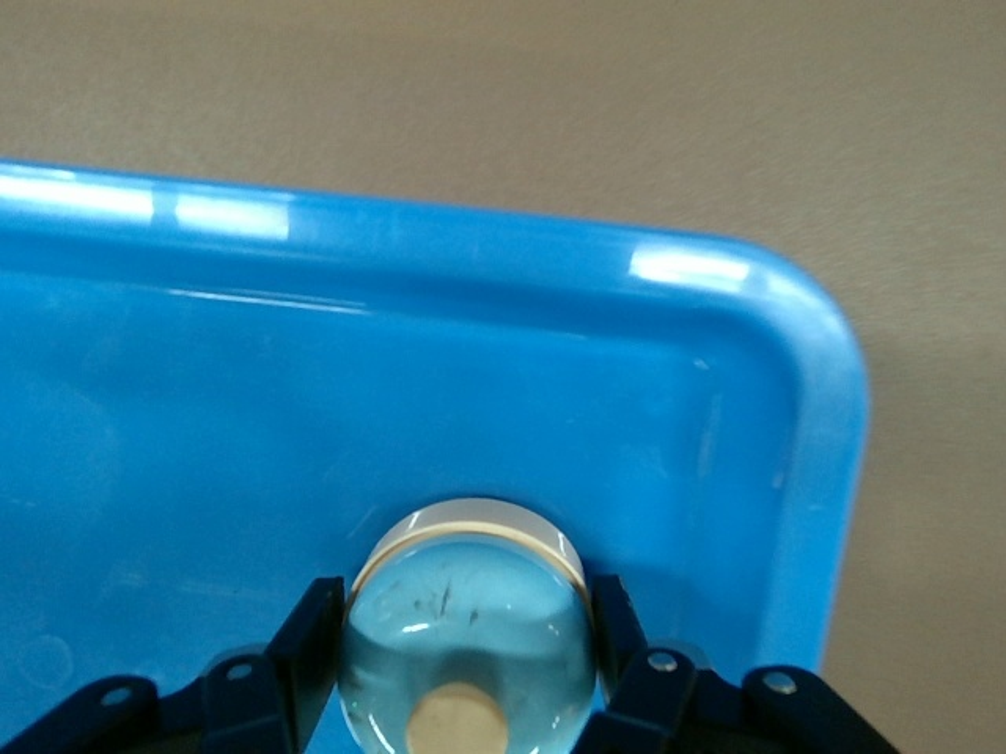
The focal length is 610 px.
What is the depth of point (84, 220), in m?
0.122
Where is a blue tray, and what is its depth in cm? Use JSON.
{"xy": [785, 407], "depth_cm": 12.8}
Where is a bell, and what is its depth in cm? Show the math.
Location: (469, 619)
Endpoints: (343, 625), (593, 625)
Size in pixels = 593 - 343 = 250 px
True size ≈ 5.4 cm
Depth = focal length · true size / size in pixels = 610 · 5.4 / 250 = 13.2 cm
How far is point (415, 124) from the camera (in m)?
0.149
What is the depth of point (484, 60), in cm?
14.7
